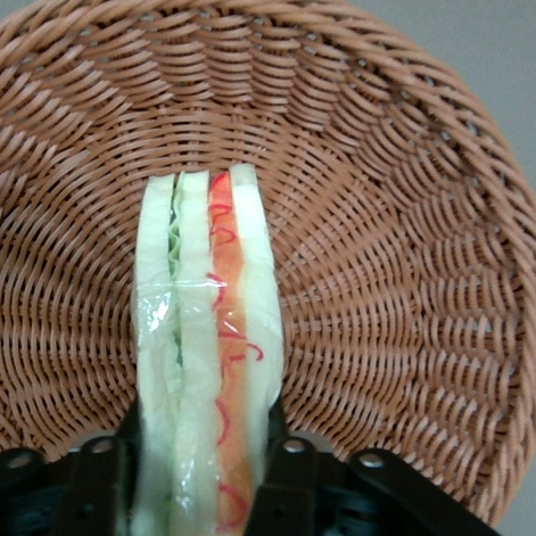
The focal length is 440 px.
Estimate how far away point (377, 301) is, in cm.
21.9
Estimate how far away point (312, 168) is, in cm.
21.1
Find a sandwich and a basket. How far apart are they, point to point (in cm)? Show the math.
Sandwich: pixel (207, 354), depth ~ 13.7 cm
Basket: pixel (423, 274), depth ~ 21.7 cm
Gap across the image ~ 10.3 cm
Depth gap = 21.7 - 13.7 = 8.0 cm
Total distance = sqrt(gap across the image**2 + depth gap**2) = sqrt(10.3**2 + 8.0**2) = 13.0 cm
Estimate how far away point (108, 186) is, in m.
0.213
